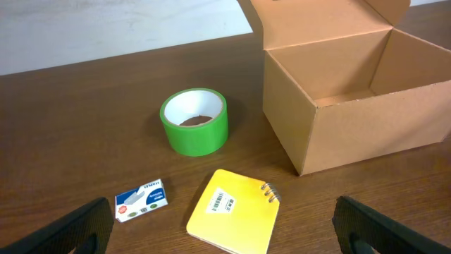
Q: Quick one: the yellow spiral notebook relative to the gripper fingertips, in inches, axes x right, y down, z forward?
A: (0.3, 2.2, 5.1)
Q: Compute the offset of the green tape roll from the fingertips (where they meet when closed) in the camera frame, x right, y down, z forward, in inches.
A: (-1.3, -0.7, 7.5)
